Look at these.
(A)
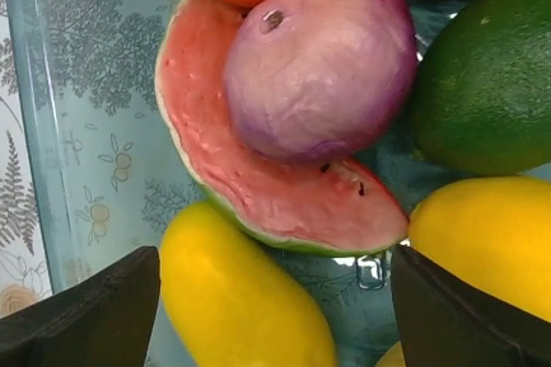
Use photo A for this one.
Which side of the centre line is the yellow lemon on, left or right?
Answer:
right
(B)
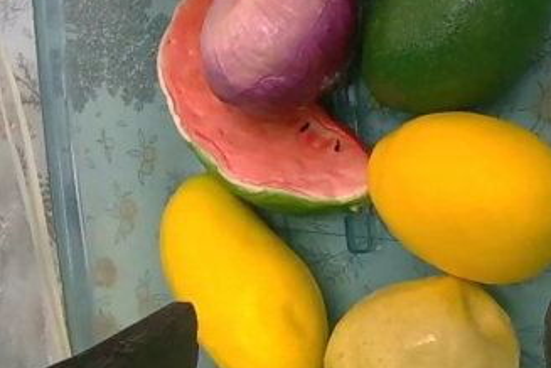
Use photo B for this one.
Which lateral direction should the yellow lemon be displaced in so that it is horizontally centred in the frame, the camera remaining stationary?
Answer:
left
